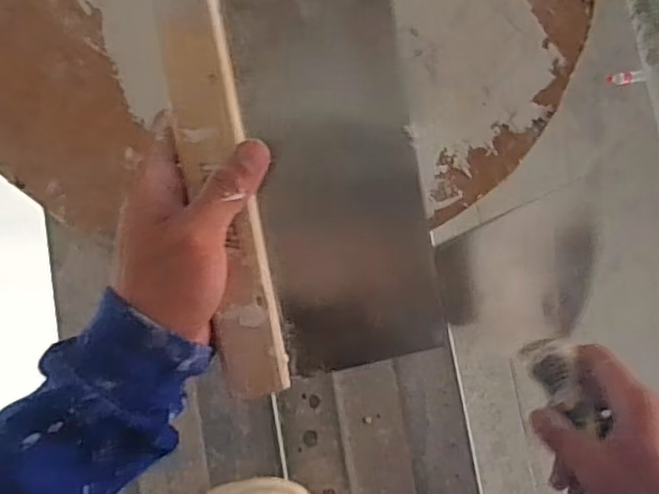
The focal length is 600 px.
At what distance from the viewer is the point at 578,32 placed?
0.502 meters

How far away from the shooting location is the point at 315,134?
1.026 feet

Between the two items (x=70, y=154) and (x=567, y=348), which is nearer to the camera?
(x=567, y=348)

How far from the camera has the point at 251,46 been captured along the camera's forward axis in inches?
11.93

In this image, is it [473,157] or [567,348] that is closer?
[567,348]

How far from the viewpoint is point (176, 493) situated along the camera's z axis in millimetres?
513

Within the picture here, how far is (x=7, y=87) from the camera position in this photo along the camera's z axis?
51.6cm

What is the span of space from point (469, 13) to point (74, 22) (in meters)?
0.333

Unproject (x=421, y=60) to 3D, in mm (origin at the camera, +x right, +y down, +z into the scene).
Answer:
(81, -164, 507)

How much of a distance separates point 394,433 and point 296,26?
0.342 m

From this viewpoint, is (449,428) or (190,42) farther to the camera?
(449,428)

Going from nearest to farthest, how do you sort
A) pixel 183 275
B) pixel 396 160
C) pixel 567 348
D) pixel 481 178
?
pixel 183 275 → pixel 396 160 → pixel 567 348 → pixel 481 178

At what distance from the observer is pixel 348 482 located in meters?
0.503

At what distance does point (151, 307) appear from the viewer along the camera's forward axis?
280 millimetres

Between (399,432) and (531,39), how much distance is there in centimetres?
36.2

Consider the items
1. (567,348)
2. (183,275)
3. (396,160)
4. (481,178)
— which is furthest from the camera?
(481,178)

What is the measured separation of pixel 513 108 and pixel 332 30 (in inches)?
10.04

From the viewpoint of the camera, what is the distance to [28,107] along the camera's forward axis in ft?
1.690

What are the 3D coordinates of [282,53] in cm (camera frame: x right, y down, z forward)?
(-2.3, -9.9, 30.5)

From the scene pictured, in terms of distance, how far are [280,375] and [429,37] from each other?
0.332 meters

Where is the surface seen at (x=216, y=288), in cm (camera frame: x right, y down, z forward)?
(-5.1, 1.8, 29.5)

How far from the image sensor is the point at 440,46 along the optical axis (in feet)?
1.666
